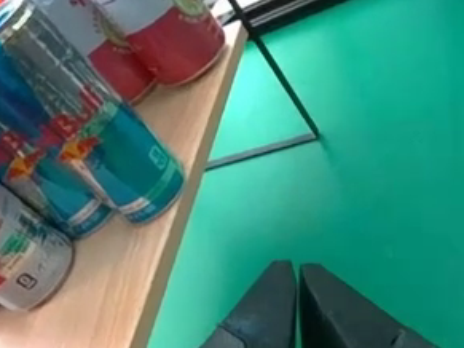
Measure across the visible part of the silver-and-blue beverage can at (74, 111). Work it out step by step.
True span: about 4.9 cm
Opposite edges: (36, 147), (104, 84)
Span in pixels = sqrt((104 - 36)^2 + (147 - 84)^2) = 93 px
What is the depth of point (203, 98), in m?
0.381
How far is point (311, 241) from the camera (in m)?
0.444
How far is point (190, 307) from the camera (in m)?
0.474
